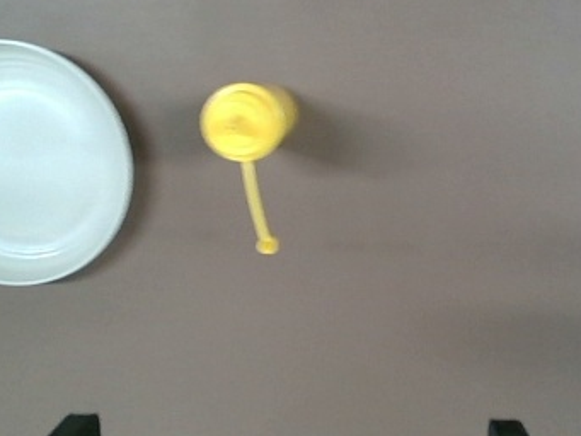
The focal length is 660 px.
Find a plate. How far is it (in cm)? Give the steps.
Position in the image: (7, 172)
Edges: (6, 41), (6, 283)
Apparent size = 283 − 41 = 242 px
Actual size ≈ 19.8 cm
Depth = focal length × actual size / apparent size = 660 × 19.8 / 242 = 54.0 cm
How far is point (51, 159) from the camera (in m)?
0.541
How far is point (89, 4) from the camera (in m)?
0.524
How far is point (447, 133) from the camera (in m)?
0.535
